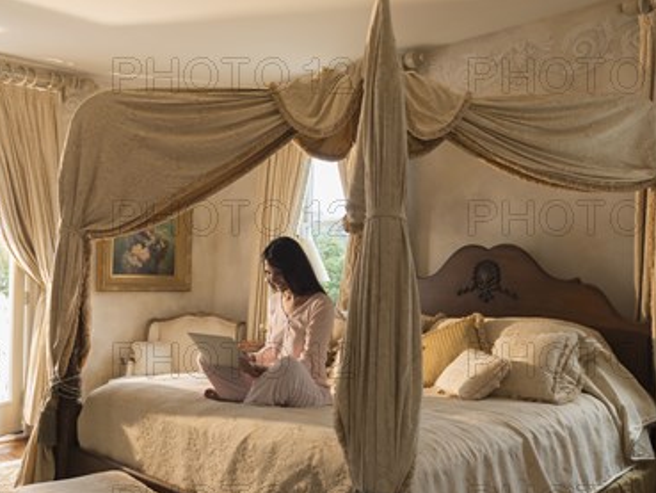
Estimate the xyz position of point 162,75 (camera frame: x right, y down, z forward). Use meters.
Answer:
(-1.36, -1.40, 5.79)

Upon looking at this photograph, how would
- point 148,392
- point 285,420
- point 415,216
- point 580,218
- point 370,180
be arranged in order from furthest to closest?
point 415,216 > point 580,218 > point 148,392 > point 285,420 > point 370,180

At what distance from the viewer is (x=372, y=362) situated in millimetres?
2127

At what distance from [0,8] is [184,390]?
272 centimetres

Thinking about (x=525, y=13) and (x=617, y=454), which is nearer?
(x=617, y=454)

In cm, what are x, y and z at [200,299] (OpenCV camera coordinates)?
(-121, 50, 660)

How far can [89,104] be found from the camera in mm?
2802

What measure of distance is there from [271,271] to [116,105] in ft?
3.90

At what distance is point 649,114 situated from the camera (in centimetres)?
351

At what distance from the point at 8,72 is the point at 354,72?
3725 millimetres

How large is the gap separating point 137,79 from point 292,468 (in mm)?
4264

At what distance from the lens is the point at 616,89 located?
14.0 ft

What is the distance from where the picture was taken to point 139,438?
3.02 meters

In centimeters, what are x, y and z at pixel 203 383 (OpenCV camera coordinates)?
(-64, 70, 355)

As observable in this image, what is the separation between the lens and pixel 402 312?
85.8 inches

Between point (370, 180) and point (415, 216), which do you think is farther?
point (415, 216)

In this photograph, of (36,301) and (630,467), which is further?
(36,301)

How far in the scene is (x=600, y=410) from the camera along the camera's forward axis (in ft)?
11.0

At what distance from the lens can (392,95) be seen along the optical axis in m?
2.24

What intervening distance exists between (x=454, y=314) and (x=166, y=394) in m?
2.08

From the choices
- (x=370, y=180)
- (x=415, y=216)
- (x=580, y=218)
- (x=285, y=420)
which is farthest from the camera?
(x=415, y=216)

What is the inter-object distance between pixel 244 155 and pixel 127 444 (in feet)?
4.61

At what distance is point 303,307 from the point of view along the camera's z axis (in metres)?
3.48
